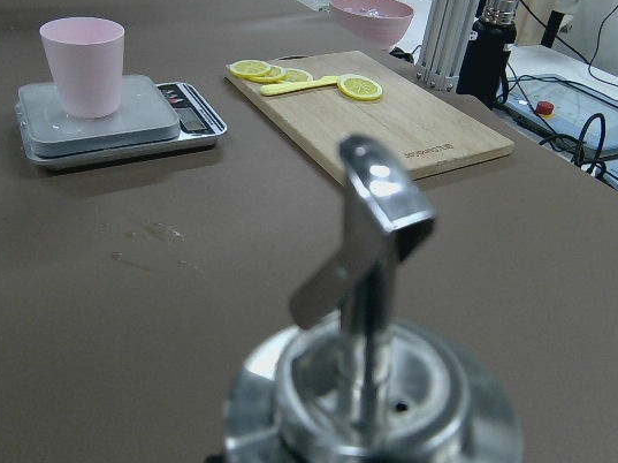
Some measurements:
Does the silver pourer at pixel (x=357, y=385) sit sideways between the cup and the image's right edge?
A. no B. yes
B
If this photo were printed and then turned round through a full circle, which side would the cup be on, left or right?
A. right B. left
B
